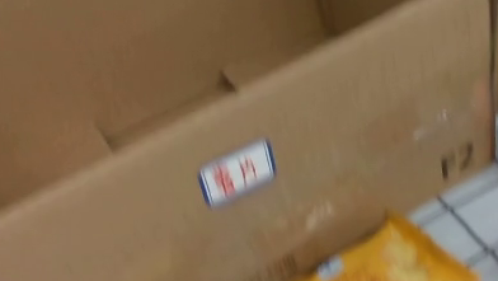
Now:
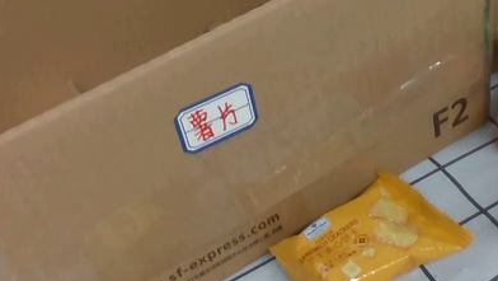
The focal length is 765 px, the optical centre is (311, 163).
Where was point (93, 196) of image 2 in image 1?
[122, 245]
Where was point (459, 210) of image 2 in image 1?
[466, 251]
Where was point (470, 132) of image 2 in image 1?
[477, 175]
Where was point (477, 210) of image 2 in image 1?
[484, 251]
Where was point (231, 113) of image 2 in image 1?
[251, 169]
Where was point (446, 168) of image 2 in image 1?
[454, 209]
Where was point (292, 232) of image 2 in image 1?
[306, 271]
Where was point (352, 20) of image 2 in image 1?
[365, 78]
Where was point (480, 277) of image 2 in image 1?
out of view
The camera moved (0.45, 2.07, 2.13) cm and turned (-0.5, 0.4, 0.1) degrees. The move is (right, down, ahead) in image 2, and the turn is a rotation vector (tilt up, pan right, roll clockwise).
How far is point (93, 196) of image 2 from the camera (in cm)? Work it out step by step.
Match in image 1: (122, 245)
Lens distortion: small
With the camera's turn undone = (122, 245) rotated by (0.5, -0.4, -0.1) degrees = (117, 239)
Parallax in y = 239 - 196 = 43 px
Pixels from centre = 239 - 163 = 76 px
Depth = (focal length * move down - pixels from centre * move ahead) / parallax = (765 * 2.07 - 76 * 2.13) / 43 = (1583.55 - 161.88) / 43 = 1421.67 / 43 = 33.1 cm
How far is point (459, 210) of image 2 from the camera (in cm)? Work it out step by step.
Match in image 1: (466, 251)
Lens distortion: small
With the camera's turn undone = (466, 251) rotated by (0.5, -0.4, -0.1) degrees = (460, 244)
Parallax in y = 244 - 210 = 34 px
Pixels from centre = 244 - 163 = 81 px
Depth = (focal length * move down - pixels from centre * move ahead) / parallax = (765 * 2.07 - 81 * 2.13) / 34 = (1583.55 - 172.53) / 34 = 1411.02 / 34 = 41.5 cm
